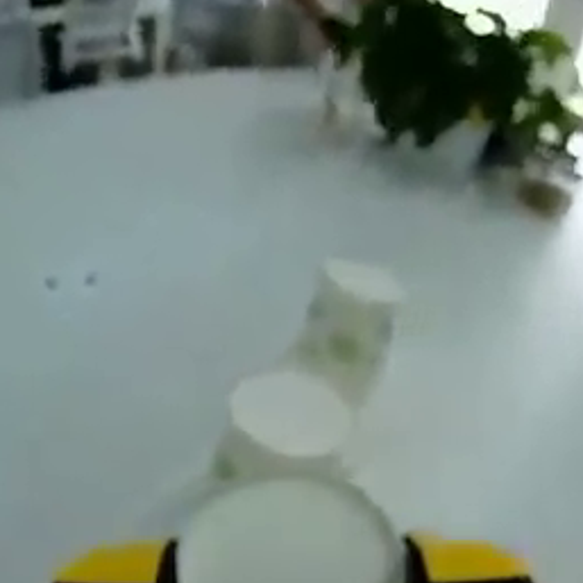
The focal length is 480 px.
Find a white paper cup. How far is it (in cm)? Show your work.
Pixel: (286, 429)
Edge pixels: (228, 426), (350, 420)
Span in pixels = √((350 - 228)² + (426 - 420)²) = 122 px
Physical span ≈ 5.4 cm
Depth = focal length · physical span / span in pixels = 480 · 5.4 / 122 = 21.2 cm
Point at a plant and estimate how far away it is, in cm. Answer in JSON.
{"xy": [438, 66], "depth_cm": 53.9}
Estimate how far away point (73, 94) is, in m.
0.781
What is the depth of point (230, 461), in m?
0.209
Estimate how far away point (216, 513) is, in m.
0.108
